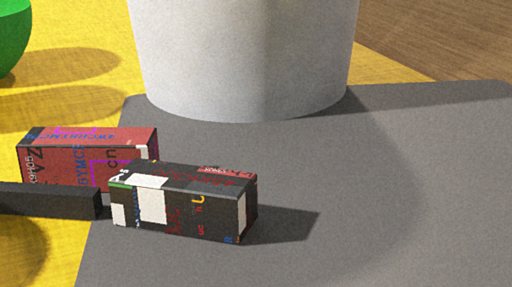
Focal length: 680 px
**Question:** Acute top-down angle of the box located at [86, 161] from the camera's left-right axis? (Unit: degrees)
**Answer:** 3°

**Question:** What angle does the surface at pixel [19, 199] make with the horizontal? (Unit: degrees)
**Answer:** 90°

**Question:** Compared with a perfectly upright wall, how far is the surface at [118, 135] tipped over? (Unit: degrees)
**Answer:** 90°

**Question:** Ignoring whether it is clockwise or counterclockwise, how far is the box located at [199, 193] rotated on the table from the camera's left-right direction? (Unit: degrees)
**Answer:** 19°

